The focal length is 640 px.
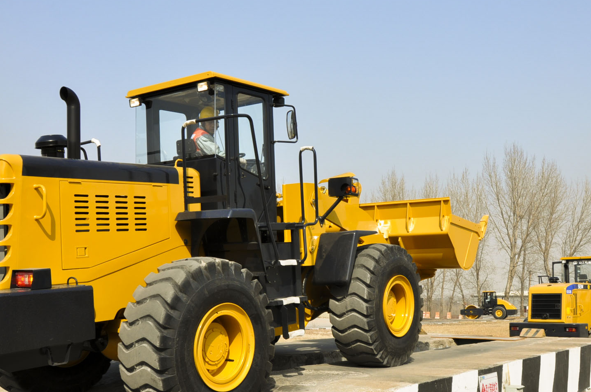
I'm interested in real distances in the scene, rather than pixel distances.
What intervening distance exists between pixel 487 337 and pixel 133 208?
7.18 m

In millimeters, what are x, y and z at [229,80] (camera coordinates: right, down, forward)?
(-624, -1086, 6118)

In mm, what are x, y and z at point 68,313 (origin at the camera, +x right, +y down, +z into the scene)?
(-1523, 793, 4294)

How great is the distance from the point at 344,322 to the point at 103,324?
7.41 ft

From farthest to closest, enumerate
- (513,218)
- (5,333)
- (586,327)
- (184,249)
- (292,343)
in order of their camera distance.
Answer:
(513,218), (586,327), (292,343), (184,249), (5,333)

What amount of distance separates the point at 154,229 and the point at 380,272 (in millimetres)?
2308

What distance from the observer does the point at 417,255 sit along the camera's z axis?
28.3 ft

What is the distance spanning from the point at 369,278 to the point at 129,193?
2.45 meters

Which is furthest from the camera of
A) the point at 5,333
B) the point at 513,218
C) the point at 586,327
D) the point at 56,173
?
the point at 513,218

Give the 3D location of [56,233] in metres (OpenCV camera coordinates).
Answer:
(-1.71, 0.27, 4.60)

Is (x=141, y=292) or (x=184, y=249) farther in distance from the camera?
(x=184, y=249)

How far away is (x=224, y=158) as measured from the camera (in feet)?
19.5

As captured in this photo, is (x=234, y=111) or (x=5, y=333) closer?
(x=5, y=333)

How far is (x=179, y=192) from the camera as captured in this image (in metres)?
5.55

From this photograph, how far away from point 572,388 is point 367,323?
329 centimetres

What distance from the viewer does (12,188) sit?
446 centimetres

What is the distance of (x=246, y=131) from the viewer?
6280mm

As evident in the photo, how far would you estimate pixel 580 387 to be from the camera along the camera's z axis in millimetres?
7883

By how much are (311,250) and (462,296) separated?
4259cm

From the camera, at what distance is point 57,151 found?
216 inches

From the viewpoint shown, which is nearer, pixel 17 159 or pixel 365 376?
pixel 17 159

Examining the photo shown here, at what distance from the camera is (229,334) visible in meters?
4.90

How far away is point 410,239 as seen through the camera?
8.50 metres
